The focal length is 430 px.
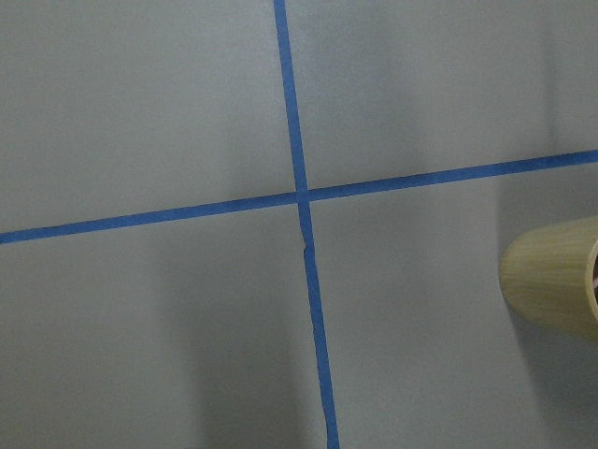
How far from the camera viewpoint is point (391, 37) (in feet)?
1.236

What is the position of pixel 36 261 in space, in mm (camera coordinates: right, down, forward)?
(-240, 35, 393)

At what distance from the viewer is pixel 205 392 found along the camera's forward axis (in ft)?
1.219

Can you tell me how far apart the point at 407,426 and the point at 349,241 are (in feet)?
0.519

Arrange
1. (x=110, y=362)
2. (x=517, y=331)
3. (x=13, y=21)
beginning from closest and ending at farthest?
(x=517, y=331), (x=110, y=362), (x=13, y=21)

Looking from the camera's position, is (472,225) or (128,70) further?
(128,70)

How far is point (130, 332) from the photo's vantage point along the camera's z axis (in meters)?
0.381

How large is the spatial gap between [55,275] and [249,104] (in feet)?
0.766

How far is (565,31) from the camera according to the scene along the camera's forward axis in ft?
1.195

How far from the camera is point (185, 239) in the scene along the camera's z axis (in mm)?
382

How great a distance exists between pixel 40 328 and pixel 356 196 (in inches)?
12.05

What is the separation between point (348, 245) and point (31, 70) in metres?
0.338

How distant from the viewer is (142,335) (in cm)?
38.0

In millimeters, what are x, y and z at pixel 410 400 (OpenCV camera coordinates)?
(91, 146, 356)

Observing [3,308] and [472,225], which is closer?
[472,225]

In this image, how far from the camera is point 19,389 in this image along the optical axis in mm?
387

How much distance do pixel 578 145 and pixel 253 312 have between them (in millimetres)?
306

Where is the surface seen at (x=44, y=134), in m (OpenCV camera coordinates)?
(-0.237, -0.082, 0.400)

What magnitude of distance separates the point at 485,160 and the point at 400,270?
0.117 m

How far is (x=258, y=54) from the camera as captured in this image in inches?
15.21

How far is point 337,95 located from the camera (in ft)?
1.239

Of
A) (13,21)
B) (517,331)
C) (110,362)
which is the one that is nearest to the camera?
(517,331)
